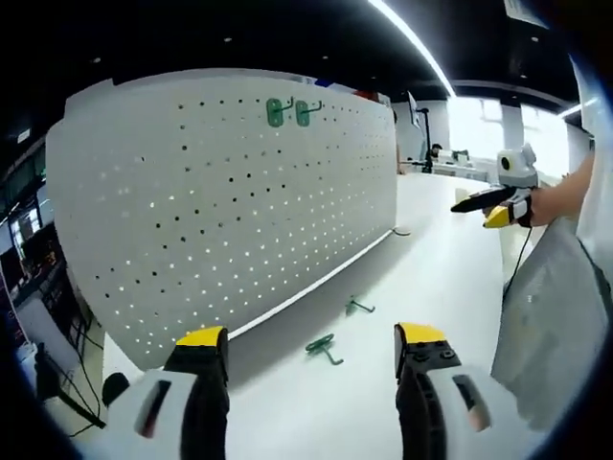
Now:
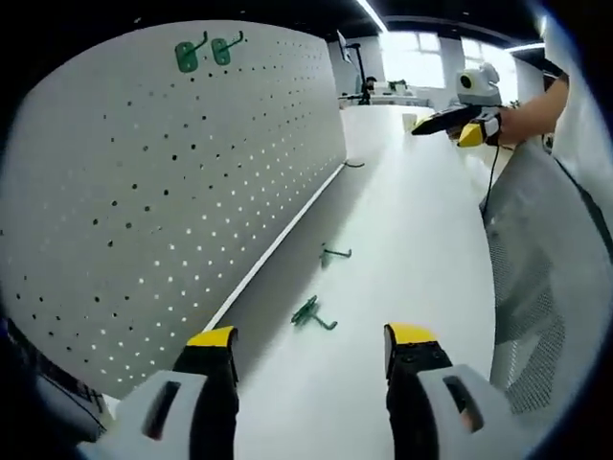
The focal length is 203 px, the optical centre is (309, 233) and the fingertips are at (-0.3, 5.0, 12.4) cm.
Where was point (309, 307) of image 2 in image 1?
[324, 342]
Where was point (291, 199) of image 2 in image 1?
[337, 253]
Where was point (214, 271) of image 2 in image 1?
[256, 291]
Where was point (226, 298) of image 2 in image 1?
[255, 318]
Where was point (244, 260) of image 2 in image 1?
[283, 291]
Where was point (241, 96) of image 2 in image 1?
[313, 155]
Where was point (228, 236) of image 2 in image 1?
[277, 267]
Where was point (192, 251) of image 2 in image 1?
[245, 269]
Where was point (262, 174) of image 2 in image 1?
[318, 226]
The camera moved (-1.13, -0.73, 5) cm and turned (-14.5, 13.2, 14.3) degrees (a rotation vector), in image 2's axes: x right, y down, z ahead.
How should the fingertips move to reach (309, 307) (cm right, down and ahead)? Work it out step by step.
Match in image 1: (324, 342)
Lens distortion: too large to triangulate
Depth by eye: about 23.4 cm
Right of the camera: about 0.1 cm
Down from the camera: about 8.9 cm
Offset = (right, down, depth) - fingertips = (0.1, 8.9, 23.4) - (-0.3, 5.0, 12.4) = (0.4, 3.9, 11.0) cm
Between the fingers? no
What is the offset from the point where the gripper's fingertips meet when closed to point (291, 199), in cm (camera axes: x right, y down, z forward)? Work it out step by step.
Match in image 1: (337, 253)
Lens distortion: small
Corrected for the turn = (337, 253) rotated by (14.5, -13.2, -14.3) degrees = (288, 200)
Shift in x = 288 - 291 = -3 px, too small to triangulate
Depth by eye: about 36.0 cm
Right of the camera = (x - centre x) * depth / focal length = (291 - 309) * 36.0 / 203 = -3.2 cm
Down from the camera = (y - centre y) * depth / focal length = (199 - 233) * 36.0 / 203 = -6.0 cm
Offset = (right, down, depth) - fingertips = (-3.2, -6.0, 36.0) - (-0.3, 5.0, 12.4) = (-2.9, -11.0, 23.6) cm
Between the fingers? no
